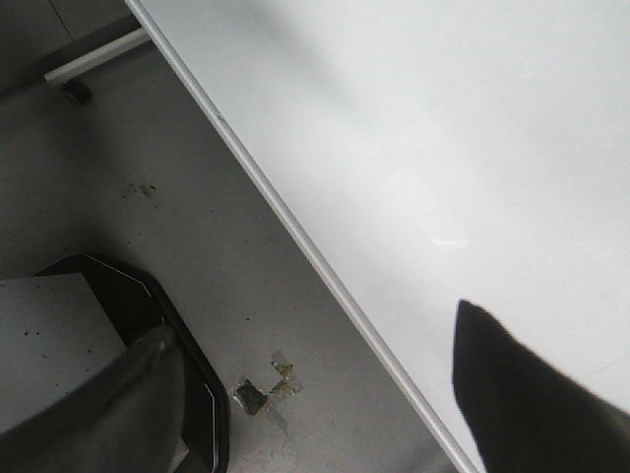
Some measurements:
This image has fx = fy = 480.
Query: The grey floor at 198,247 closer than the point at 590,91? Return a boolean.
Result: False
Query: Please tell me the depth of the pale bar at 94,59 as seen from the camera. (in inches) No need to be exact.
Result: 47
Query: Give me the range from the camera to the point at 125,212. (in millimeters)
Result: 1130
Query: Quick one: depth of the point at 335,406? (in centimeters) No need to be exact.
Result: 105
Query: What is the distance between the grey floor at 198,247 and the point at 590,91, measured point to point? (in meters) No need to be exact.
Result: 0.96
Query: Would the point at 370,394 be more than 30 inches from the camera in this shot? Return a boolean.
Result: True
